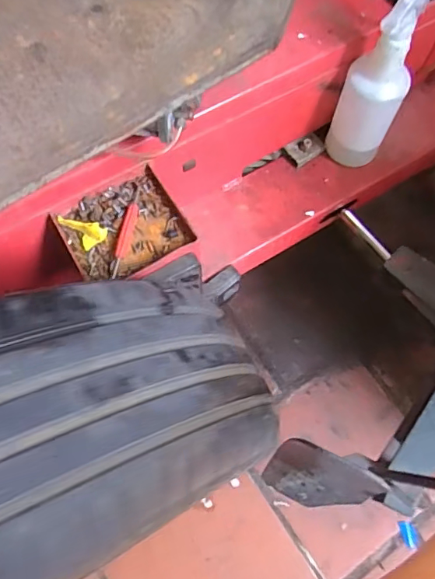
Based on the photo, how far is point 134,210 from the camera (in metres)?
0.624

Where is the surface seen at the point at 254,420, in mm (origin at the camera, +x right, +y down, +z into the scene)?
(35, 126, 488)

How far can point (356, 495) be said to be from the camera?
0.717 metres

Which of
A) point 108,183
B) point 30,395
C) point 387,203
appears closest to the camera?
point 30,395

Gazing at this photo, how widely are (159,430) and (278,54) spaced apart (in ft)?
1.676

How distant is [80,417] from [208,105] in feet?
1.388

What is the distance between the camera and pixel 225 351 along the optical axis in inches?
20.32

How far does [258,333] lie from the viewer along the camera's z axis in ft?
3.442

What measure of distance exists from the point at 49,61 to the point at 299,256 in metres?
0.721

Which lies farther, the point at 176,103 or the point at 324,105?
the point at 324,105

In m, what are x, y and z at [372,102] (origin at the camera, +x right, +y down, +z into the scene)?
(0.217, -0.263, 0.686)

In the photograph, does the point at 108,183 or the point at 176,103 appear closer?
the point at 176,103

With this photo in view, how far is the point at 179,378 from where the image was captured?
43.7 cm

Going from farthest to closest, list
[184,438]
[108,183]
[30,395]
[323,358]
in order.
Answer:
1. [323,358]
2. [108,183]
3. [184,438]
4. [30,395]

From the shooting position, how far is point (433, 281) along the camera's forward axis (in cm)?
77.6

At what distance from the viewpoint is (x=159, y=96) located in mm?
402

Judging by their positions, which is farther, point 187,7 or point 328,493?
point 328,493

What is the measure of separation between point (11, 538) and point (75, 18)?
41.2 centimetres

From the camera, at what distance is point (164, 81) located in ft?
1.344

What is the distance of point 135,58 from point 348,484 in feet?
1.965

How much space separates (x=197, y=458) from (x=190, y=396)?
50 millimetres

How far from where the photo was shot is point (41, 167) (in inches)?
14.80

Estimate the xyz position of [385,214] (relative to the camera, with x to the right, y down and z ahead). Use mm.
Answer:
(422, -190, 1247)
